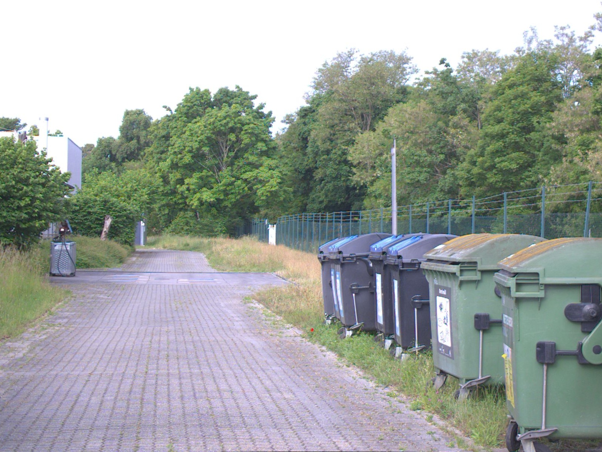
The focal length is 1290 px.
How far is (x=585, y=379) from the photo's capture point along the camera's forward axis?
769 centimetres

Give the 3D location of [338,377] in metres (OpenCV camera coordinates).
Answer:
(0.39, 1.60, 13.63)

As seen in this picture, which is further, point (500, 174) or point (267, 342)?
point (500, 174)

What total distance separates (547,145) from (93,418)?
5518cm

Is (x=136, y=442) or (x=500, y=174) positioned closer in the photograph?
(x=136, y=442)

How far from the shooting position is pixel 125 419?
1005 cm

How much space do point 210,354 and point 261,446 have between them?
7125mm

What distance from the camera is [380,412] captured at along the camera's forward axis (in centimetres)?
1079

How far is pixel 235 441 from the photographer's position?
898 cm

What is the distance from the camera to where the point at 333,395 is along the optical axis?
11.9 m

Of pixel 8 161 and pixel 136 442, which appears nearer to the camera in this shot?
pixel 136 442

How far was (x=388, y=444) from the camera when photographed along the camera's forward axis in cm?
913

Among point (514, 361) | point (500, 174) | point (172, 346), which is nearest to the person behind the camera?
point (514, 361)

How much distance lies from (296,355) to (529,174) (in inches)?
2068

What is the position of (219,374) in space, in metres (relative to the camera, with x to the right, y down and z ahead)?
(-0.85, 1.53, 13.38)

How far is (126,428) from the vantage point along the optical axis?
9.53 meters

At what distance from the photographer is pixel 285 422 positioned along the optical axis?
10.0m

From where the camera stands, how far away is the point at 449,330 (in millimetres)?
10939

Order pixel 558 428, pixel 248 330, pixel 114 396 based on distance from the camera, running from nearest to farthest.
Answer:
pixel 558 428, pixel 114 396, pixel 248 330

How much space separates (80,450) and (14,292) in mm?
14381

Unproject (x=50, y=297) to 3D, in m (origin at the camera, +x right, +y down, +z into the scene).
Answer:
(-5.10, 1.46, 26.37)

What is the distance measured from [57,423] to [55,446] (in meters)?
1.16

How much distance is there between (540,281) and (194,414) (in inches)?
145
